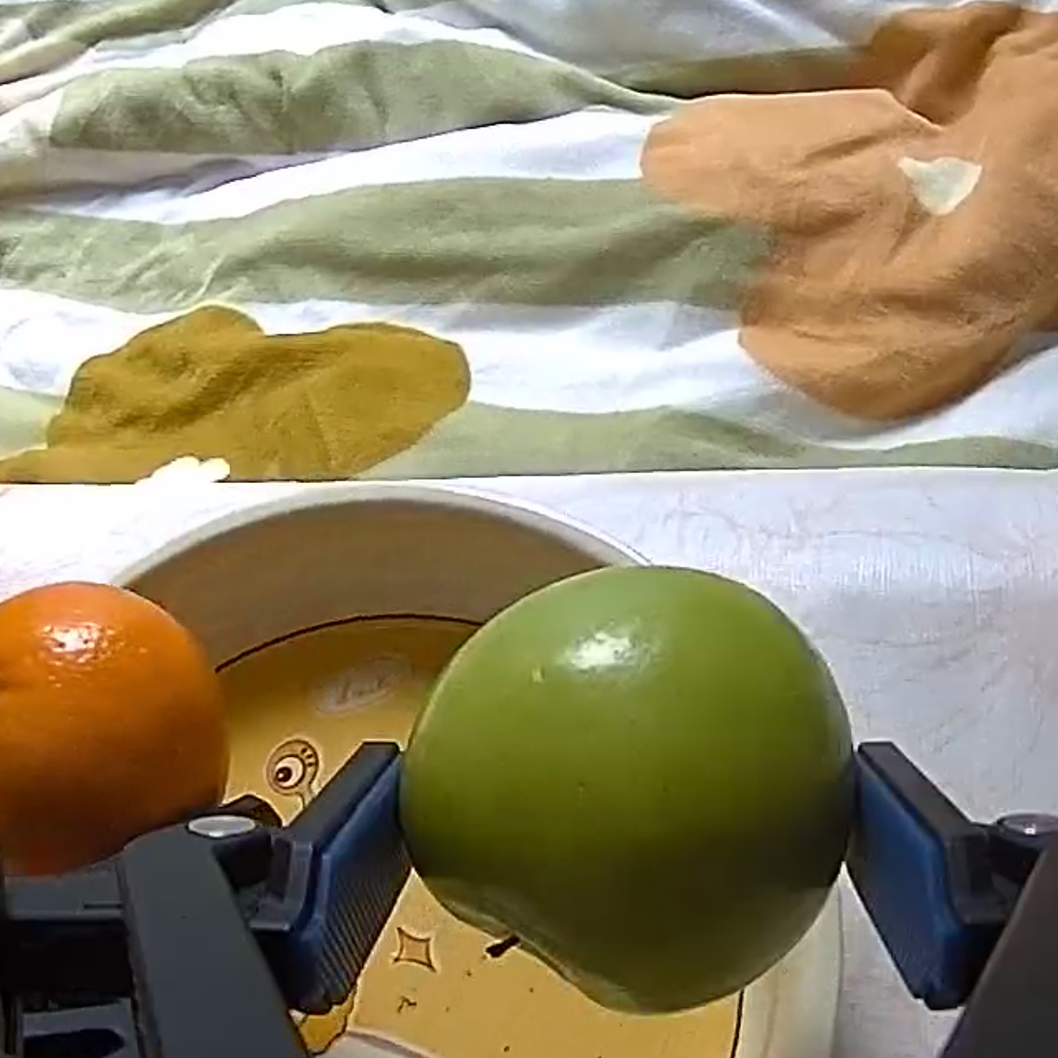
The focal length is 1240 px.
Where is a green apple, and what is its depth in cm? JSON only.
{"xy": [622, 784], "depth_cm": 11.5}
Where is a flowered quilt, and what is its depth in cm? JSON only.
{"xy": [1055, 45], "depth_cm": 58.3}
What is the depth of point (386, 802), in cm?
12.7
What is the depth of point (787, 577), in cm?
27.4
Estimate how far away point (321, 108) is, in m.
0.709
